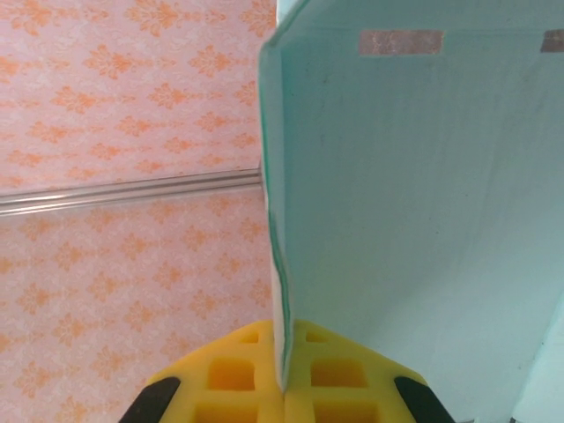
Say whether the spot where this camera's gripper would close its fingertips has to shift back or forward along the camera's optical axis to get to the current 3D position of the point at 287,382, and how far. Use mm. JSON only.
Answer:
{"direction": "back", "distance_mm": 32}

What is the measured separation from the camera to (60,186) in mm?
686

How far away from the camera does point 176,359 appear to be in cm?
65.6

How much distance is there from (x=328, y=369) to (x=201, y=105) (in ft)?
1.72

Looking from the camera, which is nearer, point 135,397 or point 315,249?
point 315,249

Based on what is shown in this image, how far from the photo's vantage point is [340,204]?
0.335ft

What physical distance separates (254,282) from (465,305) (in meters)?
0.64

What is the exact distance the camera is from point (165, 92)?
49.2 cm

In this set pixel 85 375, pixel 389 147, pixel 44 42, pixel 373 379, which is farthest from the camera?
pixel 85 375

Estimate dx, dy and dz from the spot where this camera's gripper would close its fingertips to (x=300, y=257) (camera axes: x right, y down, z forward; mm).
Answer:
(4, -20, 11)

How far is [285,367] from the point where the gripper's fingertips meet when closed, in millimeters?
29

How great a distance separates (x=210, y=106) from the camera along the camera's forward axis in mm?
543

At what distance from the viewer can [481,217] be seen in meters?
0.11

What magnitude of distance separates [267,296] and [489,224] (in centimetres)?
65.2

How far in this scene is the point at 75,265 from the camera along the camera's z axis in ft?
2.23

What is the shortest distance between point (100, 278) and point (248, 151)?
15.35 inches

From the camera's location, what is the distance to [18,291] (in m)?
0.65

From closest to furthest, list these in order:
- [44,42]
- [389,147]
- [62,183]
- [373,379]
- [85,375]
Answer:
1. [373,379]
2. [389,147]
3. [44,42]
4. [85,375]
5. [62,183]

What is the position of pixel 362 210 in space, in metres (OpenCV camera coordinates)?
(0.023, 0.000, 0.104)

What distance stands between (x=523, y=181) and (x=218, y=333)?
2.190ft

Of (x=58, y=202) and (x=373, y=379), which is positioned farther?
(x=58, y=202)

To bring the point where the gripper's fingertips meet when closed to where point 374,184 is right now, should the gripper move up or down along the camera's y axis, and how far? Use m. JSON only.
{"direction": "up", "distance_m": 0.042}

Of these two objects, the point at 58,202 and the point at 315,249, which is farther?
the point at 58,202

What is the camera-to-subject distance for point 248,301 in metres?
0.72

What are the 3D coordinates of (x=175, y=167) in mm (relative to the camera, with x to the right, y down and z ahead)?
(-228, -85, 715)

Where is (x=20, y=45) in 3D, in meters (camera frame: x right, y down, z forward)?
(-0.291, -0.179, 0.375)
